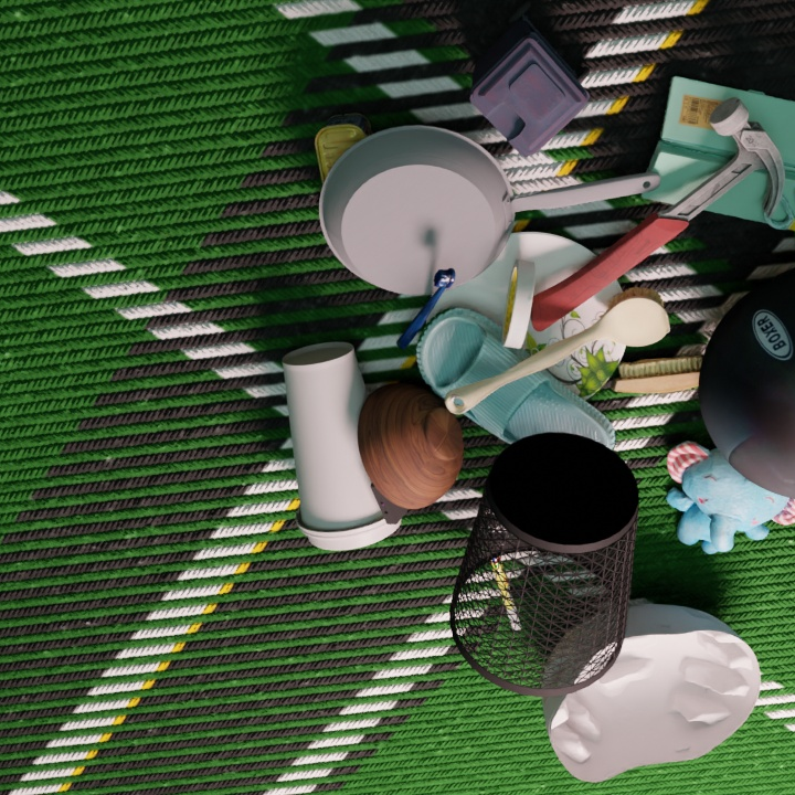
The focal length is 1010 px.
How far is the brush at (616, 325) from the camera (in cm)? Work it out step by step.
Edge pixels: (446, 395), (667, 312)
True span parallel to the image plane ≈ 25.3 cm
Span in pixels = √((667 − 446)² + (395 − 312)²) = 236 px
Depth = focal length × true span / span in pixels = 1010 × 25.3 / 236 = 108.3 cm
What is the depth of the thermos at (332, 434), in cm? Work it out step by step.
Edge pixels: (301, 347), (364, 548)
True span parallel to the image plane ≈ 24.5 cm
Span in pixels = √((364 − 301)² + (548 − 347)²) = 211 px
Depth = focal length × true span / span in pixels = 1010 × 24.5 / 211 = 117.3 cm
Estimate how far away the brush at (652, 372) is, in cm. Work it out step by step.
Edge pixels: (616, 380), (699, 374)
True span parallel to the image plane ≈ 9.8 cm
Span in pixels = √((699 − 616)² + (380 − 374)²) = 83 px
Depth = focal length × true span / span in pixels = 1010 × 9.8 / 83 = 119.3 cm
